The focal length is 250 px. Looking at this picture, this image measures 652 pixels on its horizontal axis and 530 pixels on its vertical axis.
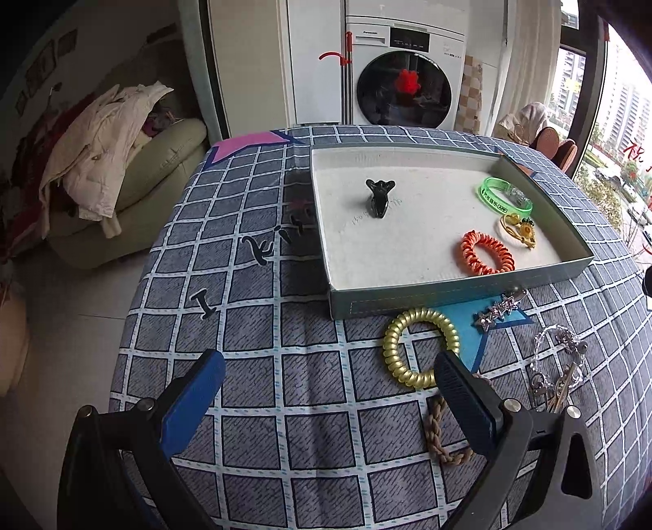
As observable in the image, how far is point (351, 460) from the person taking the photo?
0.112 metres

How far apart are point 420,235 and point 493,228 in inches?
3.63

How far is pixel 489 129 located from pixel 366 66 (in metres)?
0.856

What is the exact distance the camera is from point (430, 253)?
199 millimetres

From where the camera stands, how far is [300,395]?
138 mm

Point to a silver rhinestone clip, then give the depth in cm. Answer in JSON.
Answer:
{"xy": [499, 309], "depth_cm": 15.8}

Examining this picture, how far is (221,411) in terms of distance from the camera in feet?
0.435

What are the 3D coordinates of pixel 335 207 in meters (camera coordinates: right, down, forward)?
(0.006, -0.070, 0.240)

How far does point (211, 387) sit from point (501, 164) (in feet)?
1.392

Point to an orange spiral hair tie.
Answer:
(487, 252)

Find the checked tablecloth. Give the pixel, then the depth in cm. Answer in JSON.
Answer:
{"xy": [253, 310], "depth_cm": 17.5}

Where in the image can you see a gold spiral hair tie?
(420, 347)

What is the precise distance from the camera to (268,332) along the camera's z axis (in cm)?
16.5

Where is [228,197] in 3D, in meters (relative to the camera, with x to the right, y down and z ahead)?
(-0.121, -0.099, 0.275)

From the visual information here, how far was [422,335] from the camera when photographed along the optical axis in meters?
0.159

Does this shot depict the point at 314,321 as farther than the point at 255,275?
No

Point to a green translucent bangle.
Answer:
[503,196]

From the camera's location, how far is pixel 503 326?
157mm

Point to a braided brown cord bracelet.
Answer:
[438, 432]

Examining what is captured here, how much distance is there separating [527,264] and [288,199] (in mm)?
256

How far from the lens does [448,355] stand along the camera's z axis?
0.313ft

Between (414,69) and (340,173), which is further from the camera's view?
(414,69)

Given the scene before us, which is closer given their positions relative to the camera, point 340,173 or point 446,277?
point 446,277
